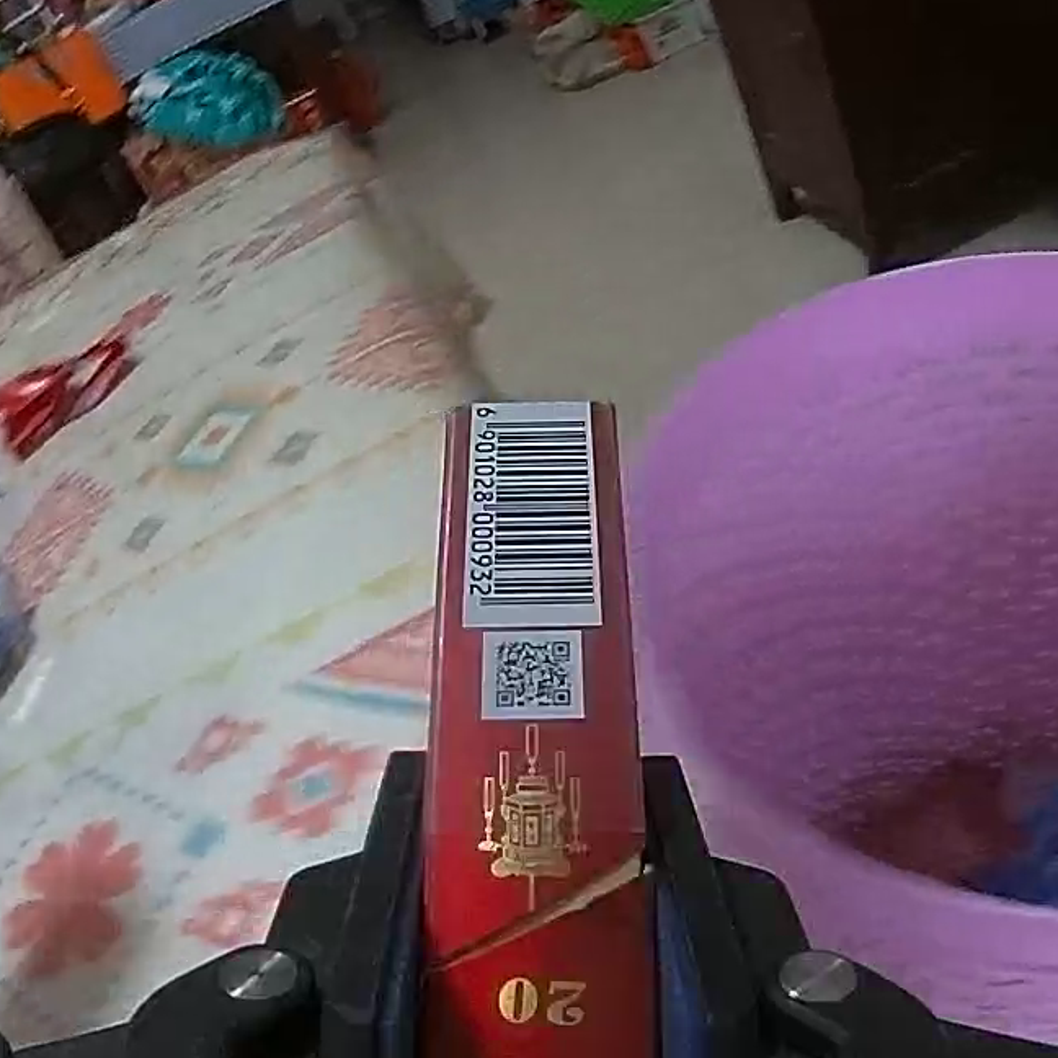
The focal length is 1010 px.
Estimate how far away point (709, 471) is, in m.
0.262
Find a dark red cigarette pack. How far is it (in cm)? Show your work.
Location: (537, 702)
Endpoints: (428, 763), (639, 763)
Span in the image = 639 - 428 = 211 px
Actual span ~ 2.1 cm
Depth = focal length * actual span / span in the image = 1010 * 2.1 / 211 = 10.1 cm
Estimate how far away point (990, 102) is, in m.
1.434
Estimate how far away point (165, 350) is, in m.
0.521
